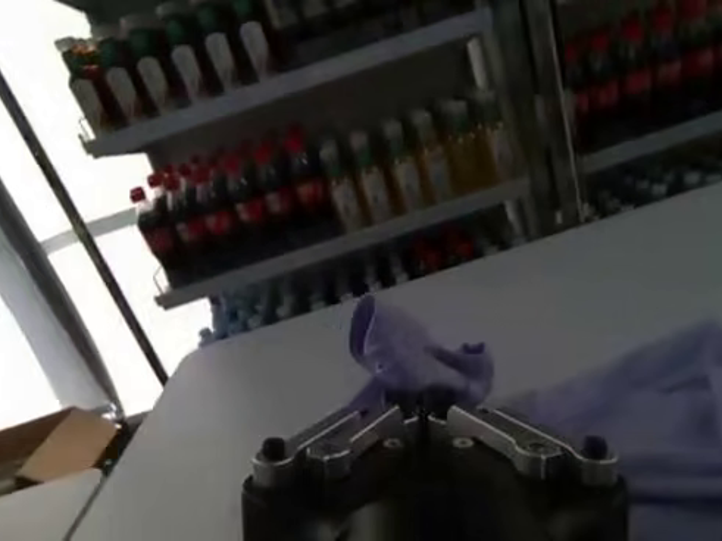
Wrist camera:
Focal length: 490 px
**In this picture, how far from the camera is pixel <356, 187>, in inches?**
approx. 43.0 in

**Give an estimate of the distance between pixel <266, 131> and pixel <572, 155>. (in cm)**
approx. 79.8 cm

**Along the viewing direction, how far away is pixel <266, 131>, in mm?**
approx. 1344 mm

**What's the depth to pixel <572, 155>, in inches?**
approx. 37.6 in

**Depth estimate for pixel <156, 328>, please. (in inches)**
approx. 73.4 in

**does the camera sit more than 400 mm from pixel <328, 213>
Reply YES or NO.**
YES

